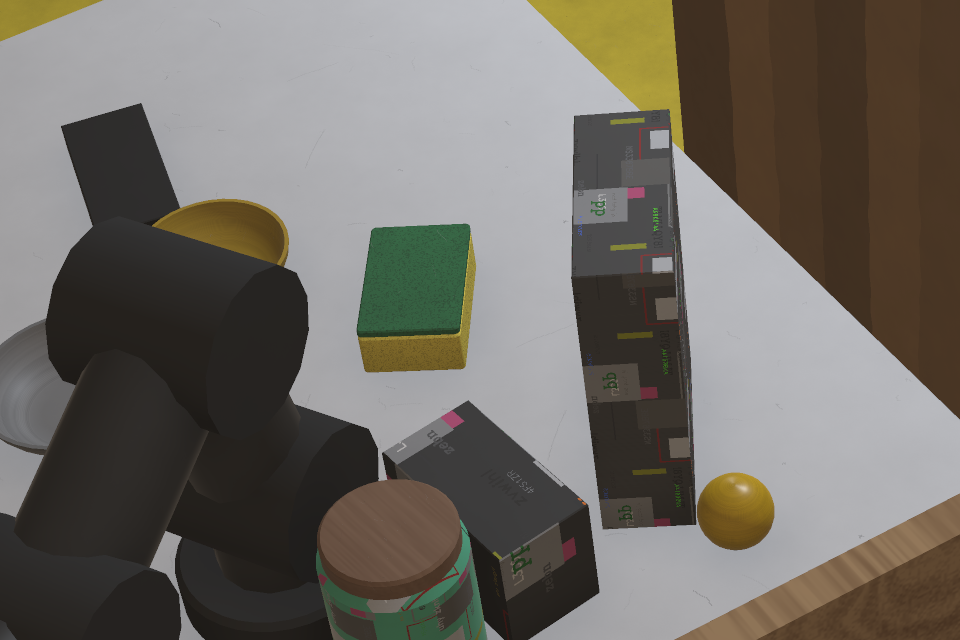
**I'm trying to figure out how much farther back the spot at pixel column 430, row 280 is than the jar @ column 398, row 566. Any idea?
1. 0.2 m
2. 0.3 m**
2

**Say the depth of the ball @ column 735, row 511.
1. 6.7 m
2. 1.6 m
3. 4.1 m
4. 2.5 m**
2

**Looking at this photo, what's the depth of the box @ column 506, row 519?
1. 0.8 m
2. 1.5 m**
2

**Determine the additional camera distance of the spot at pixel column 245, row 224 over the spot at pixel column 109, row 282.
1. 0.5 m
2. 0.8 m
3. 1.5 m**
1

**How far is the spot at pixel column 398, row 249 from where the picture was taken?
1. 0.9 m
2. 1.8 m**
2

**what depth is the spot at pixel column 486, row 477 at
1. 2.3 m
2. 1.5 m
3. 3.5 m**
2

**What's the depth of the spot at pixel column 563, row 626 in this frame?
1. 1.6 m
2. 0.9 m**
1

